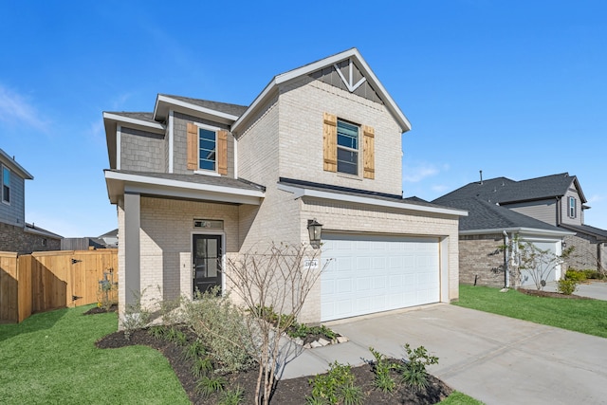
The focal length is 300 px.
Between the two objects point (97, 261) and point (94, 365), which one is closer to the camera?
point (94, 365)

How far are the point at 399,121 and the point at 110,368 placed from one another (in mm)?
10845

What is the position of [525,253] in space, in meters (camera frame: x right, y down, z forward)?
(10.15, 2.34, 13.70)

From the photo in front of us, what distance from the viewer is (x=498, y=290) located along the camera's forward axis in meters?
12.7

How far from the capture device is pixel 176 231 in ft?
29.3

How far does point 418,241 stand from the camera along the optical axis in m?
9.67

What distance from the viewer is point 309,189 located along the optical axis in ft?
23.0

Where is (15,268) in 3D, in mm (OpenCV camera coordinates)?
(-7523, 1735, 7848)

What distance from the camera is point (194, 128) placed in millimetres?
10070

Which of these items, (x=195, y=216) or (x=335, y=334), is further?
(x=195, y=216)

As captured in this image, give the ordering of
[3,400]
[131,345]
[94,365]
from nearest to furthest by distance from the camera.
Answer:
1. [3,400]
2. [94,365]
3. [131,345]

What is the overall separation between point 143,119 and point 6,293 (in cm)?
632

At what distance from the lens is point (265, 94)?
8.66 m

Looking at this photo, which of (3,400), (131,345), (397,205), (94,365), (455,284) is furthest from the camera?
(455,284)

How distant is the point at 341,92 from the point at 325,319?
6.84 meters

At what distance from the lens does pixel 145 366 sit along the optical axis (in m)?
4.85

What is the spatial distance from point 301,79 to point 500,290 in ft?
38.7

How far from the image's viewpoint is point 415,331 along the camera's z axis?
6945mm

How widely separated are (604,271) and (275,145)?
842 inches

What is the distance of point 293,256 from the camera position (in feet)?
23.4

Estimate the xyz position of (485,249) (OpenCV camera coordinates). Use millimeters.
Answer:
(8511, 2222, 14070)

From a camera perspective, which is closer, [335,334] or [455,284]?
[335,334]

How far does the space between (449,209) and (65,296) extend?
1301cm
